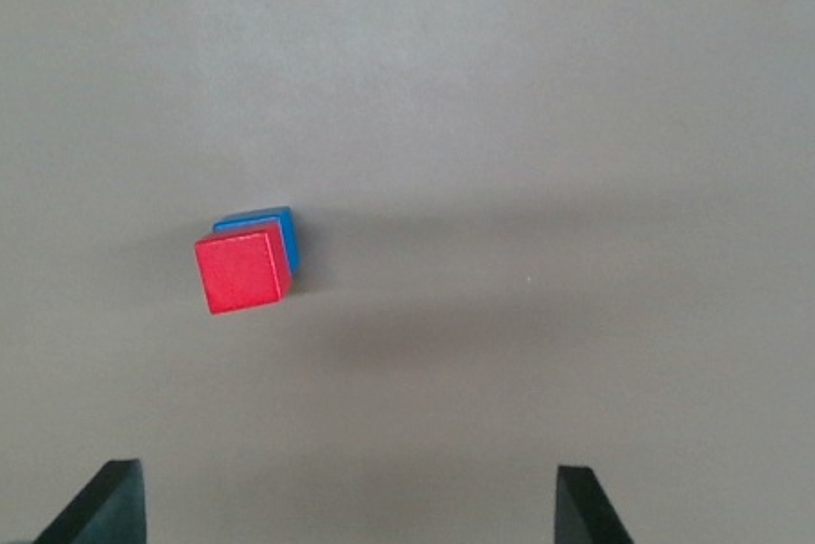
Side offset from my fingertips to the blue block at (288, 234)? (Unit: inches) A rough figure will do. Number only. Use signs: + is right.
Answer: -3
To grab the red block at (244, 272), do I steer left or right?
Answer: left
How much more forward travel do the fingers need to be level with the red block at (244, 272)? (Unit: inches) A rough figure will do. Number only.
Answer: 12
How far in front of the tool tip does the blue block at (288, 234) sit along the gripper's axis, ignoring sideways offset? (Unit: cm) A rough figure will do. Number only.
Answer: 36
